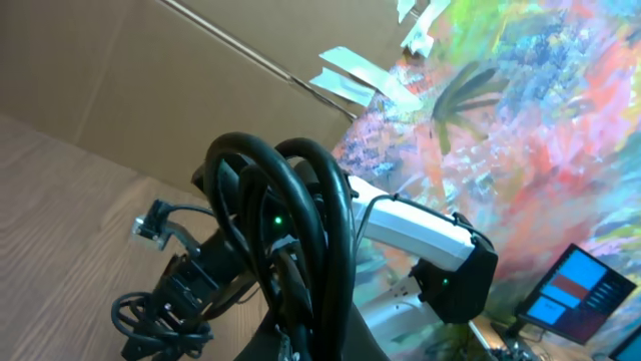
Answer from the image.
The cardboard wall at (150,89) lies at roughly 80.1 centimeters from the camera.
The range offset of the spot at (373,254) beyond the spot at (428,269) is 75.9 centimeters.
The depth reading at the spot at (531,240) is 134.4 centimeters.
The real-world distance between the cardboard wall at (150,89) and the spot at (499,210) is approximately 122.7 centimeters.
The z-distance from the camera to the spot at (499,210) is 123.2 centimeters.
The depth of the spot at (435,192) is 113.7 centimeters.
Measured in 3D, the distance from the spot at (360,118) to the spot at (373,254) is 53.5 centimeters.
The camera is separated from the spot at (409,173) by 108.3 centimeters.
